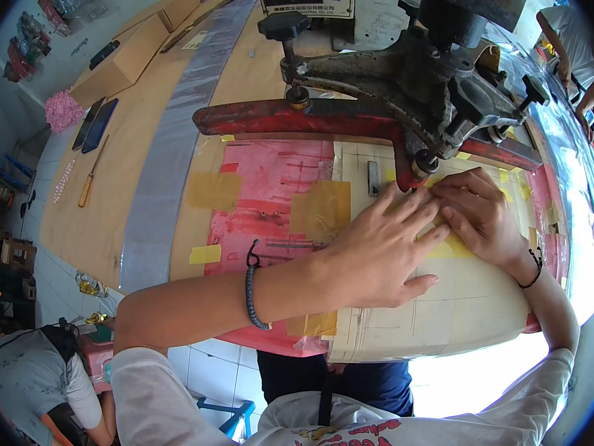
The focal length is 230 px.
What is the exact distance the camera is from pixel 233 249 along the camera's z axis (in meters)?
0.25

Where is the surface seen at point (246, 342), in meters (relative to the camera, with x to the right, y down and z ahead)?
(-0.056, 0.132, 0.223)

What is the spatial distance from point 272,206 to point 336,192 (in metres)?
0.07

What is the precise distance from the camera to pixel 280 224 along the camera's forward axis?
0.26 metres

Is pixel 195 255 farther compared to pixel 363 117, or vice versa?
pixel 195 255

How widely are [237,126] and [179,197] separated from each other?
0.396ft

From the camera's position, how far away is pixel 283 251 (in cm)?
24.6

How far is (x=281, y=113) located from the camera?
0.710 feet

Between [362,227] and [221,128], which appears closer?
[362,227]

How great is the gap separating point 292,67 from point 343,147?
13.8cm

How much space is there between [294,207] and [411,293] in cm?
15.9

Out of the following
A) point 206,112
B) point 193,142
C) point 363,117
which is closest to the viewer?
point 363,117

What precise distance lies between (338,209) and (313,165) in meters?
0.07

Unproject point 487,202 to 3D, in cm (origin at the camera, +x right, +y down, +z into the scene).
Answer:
(20.7, -2.1, 18.3)

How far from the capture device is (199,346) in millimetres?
1024

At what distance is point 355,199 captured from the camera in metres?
0.25

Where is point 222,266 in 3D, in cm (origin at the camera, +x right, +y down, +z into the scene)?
(-8.4, 4.9, 24.5)

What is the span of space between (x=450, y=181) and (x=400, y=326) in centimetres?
17.5

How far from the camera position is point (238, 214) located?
0.851 ft

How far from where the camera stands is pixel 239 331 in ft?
0.75

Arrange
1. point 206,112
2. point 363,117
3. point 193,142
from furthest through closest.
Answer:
point 193,142 → point 206,112 → point 363,117

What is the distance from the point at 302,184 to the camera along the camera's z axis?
267 millimetres

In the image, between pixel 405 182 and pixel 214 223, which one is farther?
pixel 214 223
